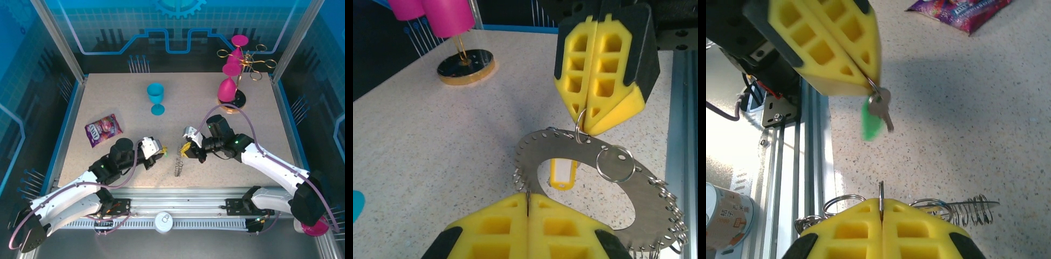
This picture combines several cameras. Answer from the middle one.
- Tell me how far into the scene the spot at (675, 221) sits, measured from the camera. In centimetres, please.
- 13 cm
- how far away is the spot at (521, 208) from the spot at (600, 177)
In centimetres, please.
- 25 cm
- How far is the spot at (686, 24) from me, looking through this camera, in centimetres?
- 12 cm
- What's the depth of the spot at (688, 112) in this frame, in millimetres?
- 368 mm
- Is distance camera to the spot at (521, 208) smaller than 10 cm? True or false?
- True
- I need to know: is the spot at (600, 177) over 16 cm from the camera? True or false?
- True
